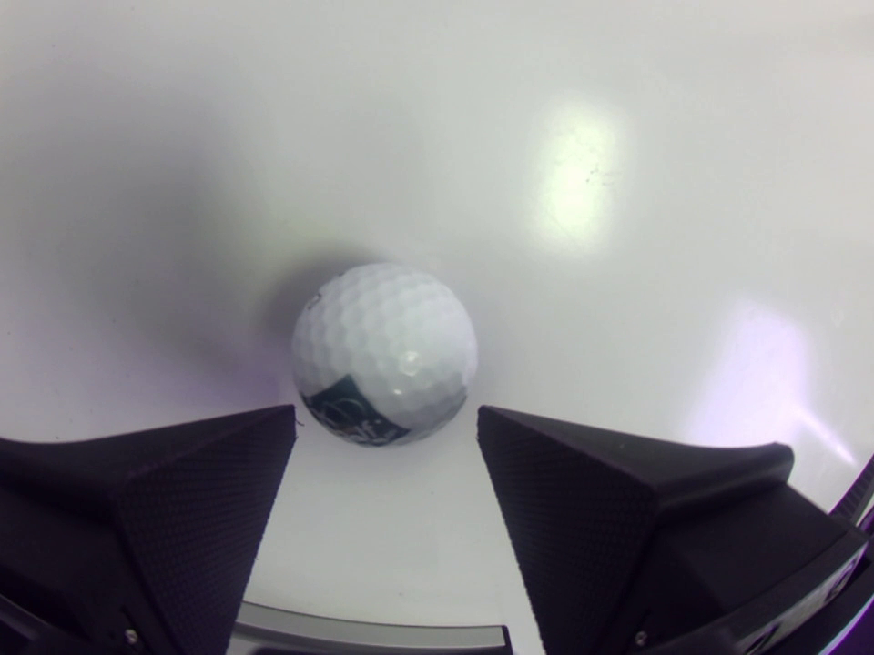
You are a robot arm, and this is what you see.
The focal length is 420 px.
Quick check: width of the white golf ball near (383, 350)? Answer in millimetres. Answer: Around 47 mm, I'd say.
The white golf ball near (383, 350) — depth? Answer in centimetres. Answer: About 9.5 cm from the camera.
